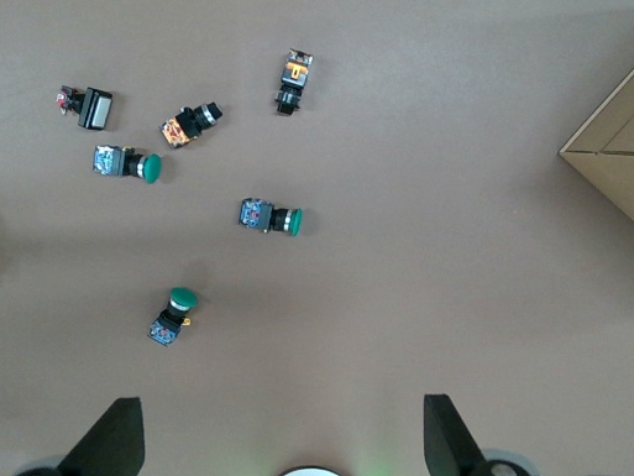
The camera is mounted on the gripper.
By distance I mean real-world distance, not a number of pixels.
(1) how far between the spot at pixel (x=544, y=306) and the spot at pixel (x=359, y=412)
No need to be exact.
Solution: ~12 inches.
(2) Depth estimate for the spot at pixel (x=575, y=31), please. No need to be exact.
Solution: ~23 inches.
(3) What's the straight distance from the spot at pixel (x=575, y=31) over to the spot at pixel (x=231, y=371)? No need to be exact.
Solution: ~26 inches.
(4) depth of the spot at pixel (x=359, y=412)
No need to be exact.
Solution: ~28 inches.
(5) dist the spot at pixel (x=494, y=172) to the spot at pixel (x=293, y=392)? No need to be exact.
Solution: ~17 inches.
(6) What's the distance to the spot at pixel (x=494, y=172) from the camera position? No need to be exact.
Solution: ~25 inches.
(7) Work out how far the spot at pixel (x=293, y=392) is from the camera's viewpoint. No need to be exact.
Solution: ~28 inches.
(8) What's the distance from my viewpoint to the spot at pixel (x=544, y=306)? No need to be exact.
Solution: ~26 inches.
